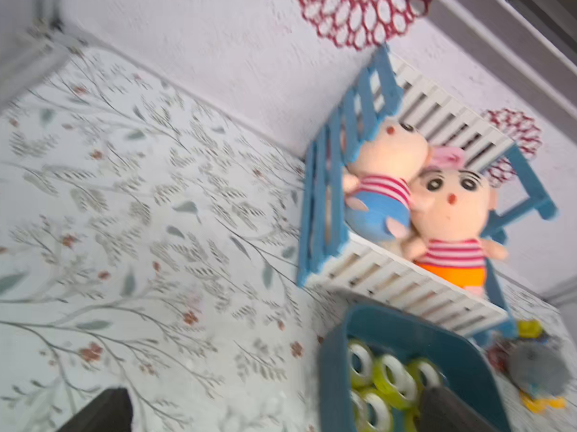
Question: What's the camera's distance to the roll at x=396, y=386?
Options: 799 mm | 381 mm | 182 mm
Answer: 381 mm

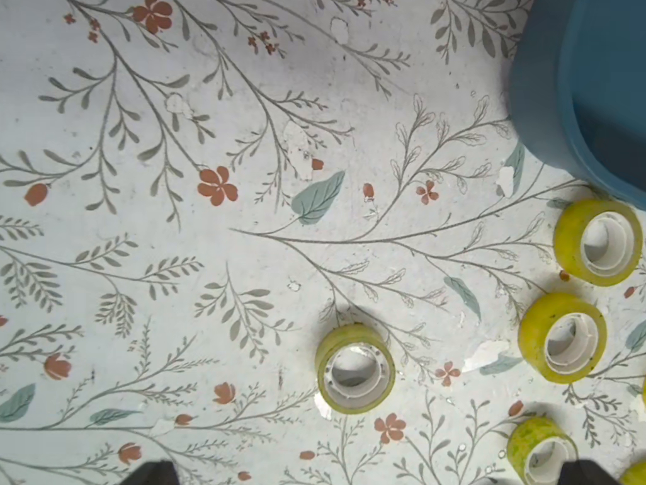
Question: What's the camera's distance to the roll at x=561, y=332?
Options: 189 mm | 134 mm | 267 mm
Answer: 267 mm

